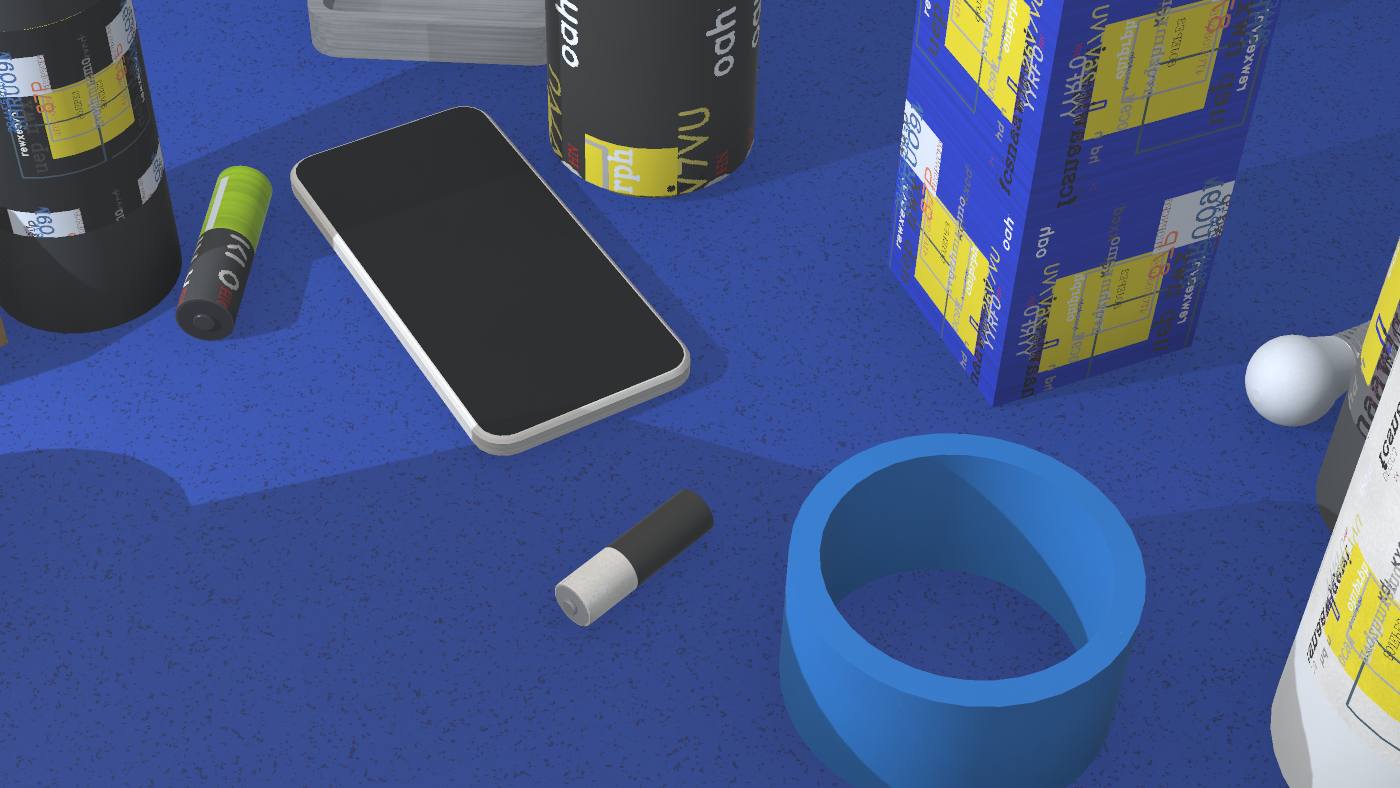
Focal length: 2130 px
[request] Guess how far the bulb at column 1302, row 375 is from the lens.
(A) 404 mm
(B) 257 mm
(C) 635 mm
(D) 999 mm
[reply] (C) 635 mm
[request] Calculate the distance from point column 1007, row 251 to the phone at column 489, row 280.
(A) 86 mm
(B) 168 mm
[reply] (B) 168 mm
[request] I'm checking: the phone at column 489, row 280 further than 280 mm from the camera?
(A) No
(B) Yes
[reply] (B) Yes
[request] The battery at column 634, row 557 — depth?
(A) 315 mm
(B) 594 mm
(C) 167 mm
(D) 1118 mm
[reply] (B) 594 mm
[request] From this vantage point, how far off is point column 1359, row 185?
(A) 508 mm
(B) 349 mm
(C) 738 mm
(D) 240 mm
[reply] (C) 738 mm
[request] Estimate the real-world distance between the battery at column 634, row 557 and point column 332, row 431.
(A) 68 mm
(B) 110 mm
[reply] (B) 110 mm
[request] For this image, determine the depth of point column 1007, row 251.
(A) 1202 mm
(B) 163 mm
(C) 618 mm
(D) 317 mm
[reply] (C) 618 mm
